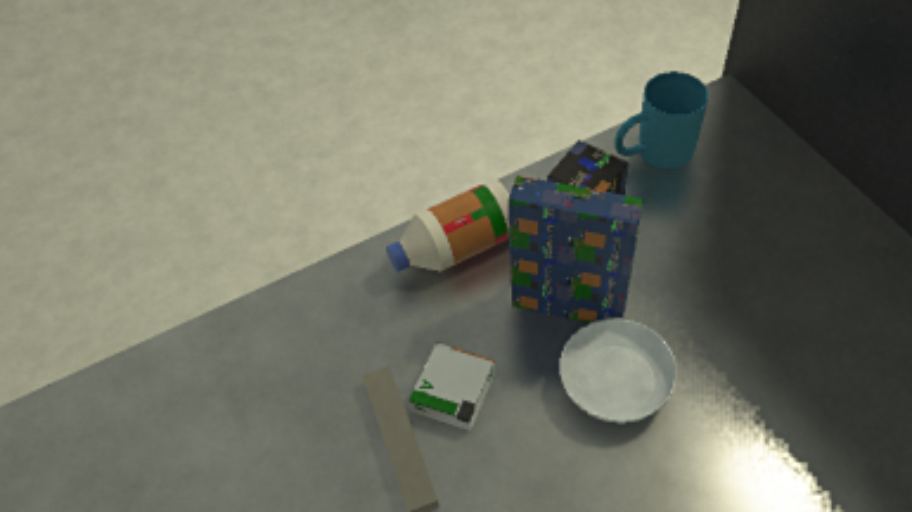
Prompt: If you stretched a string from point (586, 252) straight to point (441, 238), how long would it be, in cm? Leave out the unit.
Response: 16.6

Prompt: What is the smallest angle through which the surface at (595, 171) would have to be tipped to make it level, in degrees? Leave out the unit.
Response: 0

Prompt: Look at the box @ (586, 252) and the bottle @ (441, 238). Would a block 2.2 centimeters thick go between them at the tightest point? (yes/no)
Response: yes

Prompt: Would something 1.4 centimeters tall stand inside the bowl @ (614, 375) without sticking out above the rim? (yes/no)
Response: yes

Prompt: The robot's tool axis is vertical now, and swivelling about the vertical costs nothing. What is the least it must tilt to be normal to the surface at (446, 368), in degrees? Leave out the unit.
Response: 0

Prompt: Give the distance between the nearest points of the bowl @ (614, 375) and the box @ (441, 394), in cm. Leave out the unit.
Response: 6.4

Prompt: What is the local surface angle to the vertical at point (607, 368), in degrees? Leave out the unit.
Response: 90

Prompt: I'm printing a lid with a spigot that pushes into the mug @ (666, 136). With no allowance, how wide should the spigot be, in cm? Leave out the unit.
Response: 6.9

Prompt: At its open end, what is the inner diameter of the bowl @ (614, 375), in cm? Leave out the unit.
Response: 10.8

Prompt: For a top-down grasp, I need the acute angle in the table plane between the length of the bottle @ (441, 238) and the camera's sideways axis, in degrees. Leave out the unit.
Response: 28

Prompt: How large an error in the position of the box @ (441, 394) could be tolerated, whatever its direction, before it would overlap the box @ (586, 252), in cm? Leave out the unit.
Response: 7.9

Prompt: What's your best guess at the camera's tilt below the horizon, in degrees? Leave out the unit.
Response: 52

